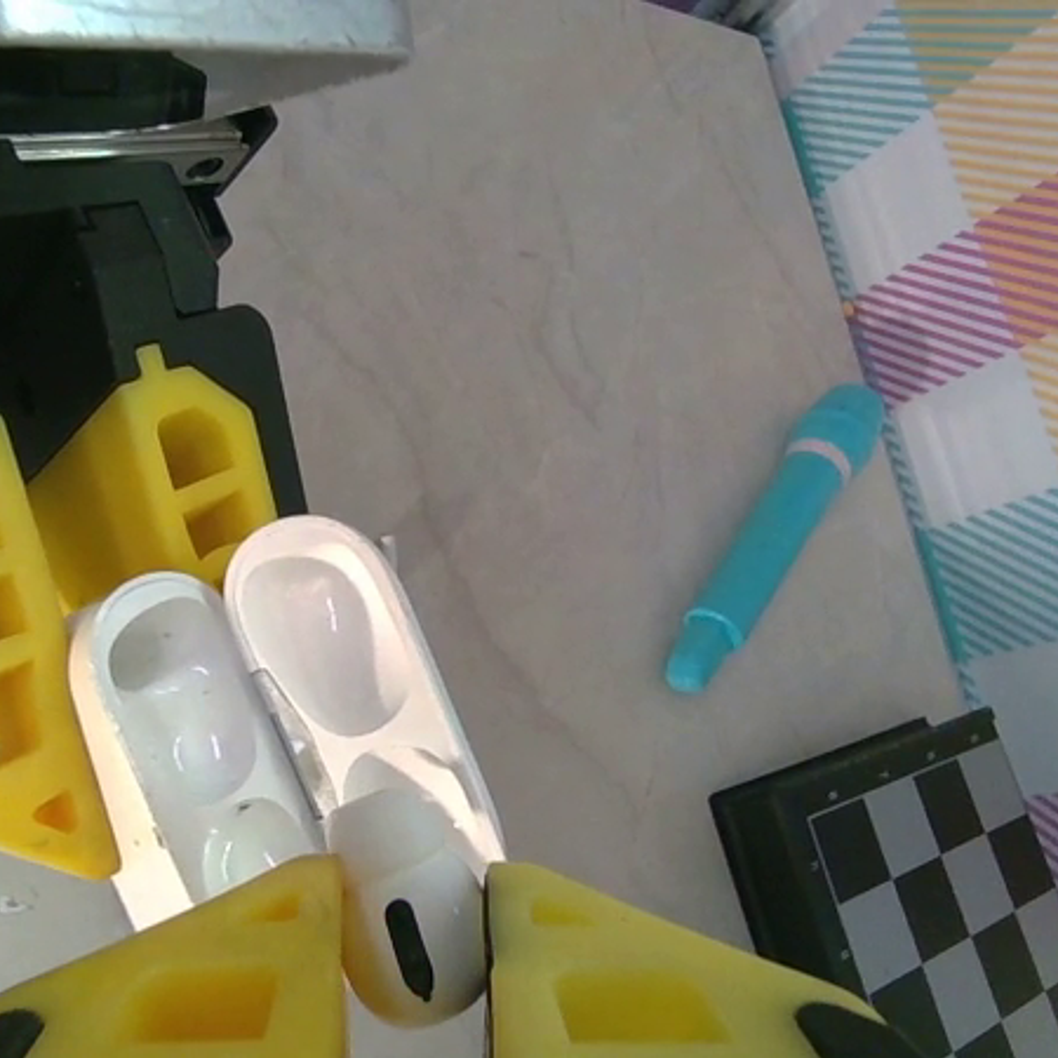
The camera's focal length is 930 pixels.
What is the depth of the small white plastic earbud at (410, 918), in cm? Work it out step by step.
Physical size ≈ 2.2 cm
Opposite edges: (394, 791), (425, 1024)
Size in pixels = √((425 − 394)² + (1024 − 791)²) = 235 px
Depth = focal length × physical size ÷ size in pixels = 930 × 2.2 ÷ 235 = 8.7 cm
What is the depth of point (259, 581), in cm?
11.8
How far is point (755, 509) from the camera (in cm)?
50.6
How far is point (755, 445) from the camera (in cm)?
54.7
